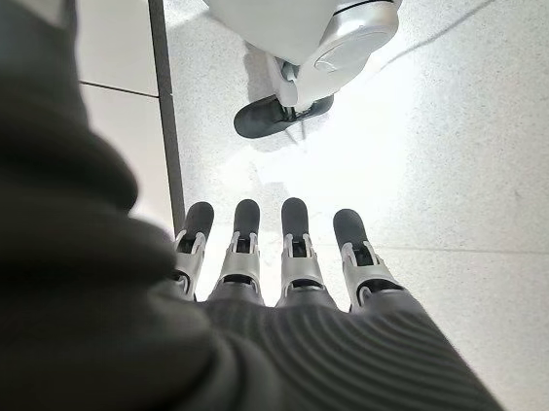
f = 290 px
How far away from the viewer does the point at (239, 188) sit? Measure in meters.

Maybe 0.574 meters.

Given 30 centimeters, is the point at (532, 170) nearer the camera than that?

no

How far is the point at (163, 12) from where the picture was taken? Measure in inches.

Around 20.1 inches.

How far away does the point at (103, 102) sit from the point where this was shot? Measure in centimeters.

Somewhere near 35.7 centimeters.

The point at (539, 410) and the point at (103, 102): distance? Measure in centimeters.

It's about 91.5 centimeters.

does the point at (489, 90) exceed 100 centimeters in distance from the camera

no

